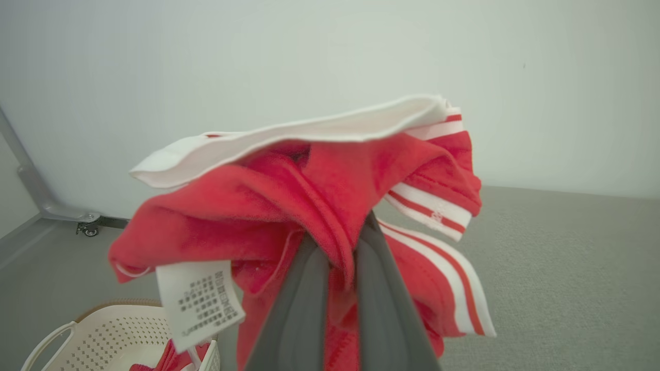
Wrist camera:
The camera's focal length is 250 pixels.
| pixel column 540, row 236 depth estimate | 38.1 cm |
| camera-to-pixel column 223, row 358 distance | 40.0 cm |
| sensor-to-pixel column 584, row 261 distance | 33.9 cm |
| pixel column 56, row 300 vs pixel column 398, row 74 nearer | pixel column 398, row 74 |
